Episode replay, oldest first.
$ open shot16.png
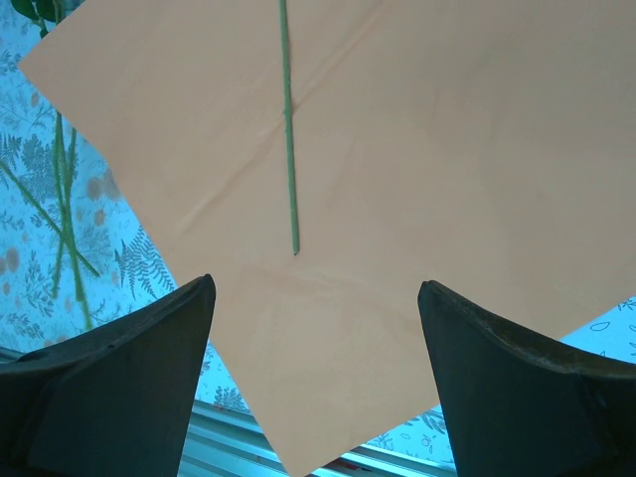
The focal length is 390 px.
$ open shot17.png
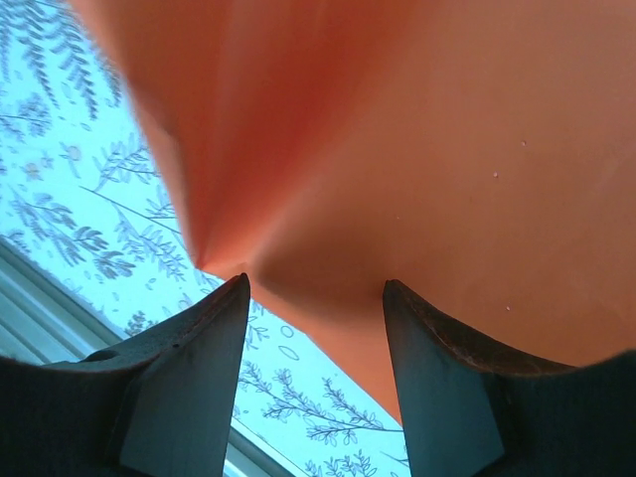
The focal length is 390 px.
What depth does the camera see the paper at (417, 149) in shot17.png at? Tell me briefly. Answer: About 0.141 m.
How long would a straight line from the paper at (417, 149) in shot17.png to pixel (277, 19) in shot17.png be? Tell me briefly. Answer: 0.072 m or so.
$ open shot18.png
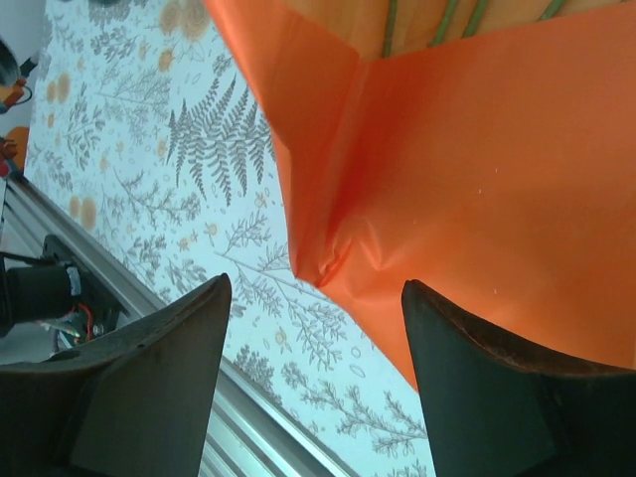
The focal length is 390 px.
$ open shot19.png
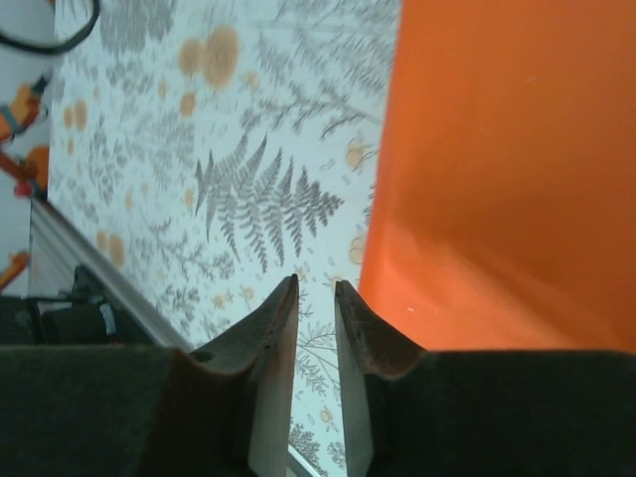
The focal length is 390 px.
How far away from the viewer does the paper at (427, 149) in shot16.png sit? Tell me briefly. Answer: The depth is 0.306 m.
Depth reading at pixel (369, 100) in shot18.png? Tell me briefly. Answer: 0.213 m from the camera.
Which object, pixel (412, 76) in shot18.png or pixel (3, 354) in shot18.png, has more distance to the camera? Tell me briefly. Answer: I think pixel (3, 354) in shot18.png.
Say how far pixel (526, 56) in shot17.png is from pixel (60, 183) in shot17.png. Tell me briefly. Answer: Roughly 0.245 m.
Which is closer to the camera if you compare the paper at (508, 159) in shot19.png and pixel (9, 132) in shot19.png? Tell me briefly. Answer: The paper at (508, 159) in shot19.png is nearer the lens.
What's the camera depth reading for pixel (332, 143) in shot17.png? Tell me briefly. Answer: Roughly 0.152 m from the viewpoint.
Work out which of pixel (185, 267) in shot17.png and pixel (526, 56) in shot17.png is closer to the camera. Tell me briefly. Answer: Looks like pixel (526, 56) in shot17.png.
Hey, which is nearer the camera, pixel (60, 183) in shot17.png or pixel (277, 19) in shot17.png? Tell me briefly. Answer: Closer: pixel (277, 19) in shot17.png
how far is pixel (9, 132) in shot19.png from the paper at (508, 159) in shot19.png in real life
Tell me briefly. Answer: Straight line: 0.698 m.
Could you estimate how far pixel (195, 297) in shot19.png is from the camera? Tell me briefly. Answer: 0.358 m from the camera.
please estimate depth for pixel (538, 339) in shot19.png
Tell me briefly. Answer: About 0.168 m.
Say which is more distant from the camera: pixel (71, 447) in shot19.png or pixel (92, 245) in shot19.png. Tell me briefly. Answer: My answer is pixel (92, 245) in shot19.png.
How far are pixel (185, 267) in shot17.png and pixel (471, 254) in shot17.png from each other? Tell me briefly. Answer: Estimated: 0.139 m.
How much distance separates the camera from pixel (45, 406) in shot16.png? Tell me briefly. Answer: Approximately 0.059 m.
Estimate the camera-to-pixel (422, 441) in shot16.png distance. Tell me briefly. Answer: Roughly 0.320 m.
